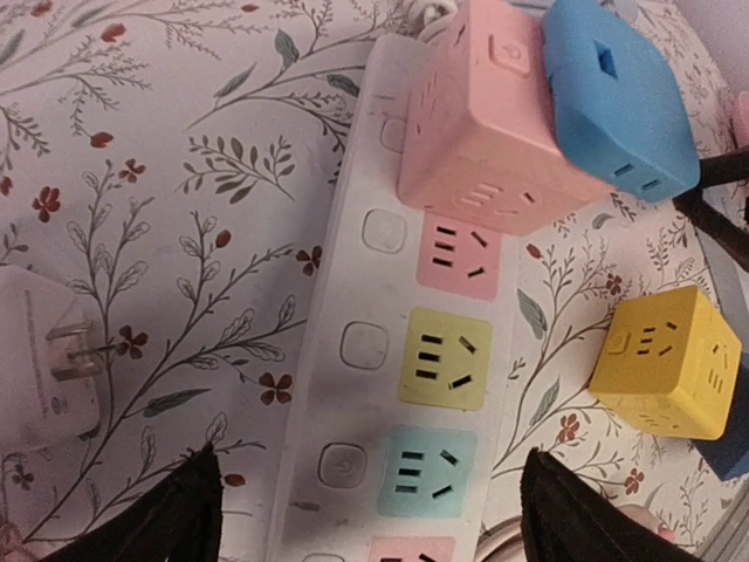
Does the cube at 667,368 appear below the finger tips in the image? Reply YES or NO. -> NO.
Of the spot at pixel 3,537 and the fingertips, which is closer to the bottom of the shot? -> The spot at pixel 3,537 is closer to the bottom edge than the fingertips.
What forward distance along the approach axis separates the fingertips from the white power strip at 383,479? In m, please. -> I'd say 0.020 metres.
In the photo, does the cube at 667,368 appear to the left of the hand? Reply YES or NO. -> NO
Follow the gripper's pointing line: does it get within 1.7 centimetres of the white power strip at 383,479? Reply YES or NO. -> NO
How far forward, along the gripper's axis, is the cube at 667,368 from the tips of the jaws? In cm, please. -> I'd say 4.8 centimetres.
